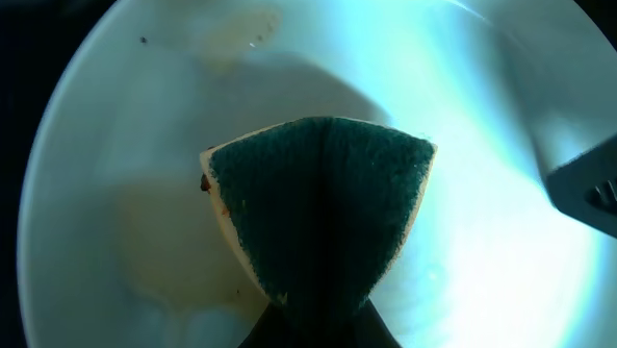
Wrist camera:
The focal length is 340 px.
The estimated distance from the spot at (172, 134) to the pale stain at (171, 257) is 0.04 m.
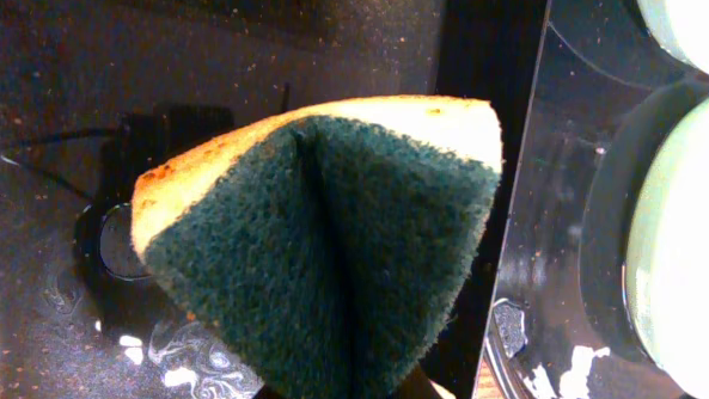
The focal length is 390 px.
The estimated distance from the spot at (708, 158) to the spot at (511, 222) is 0.13 m.
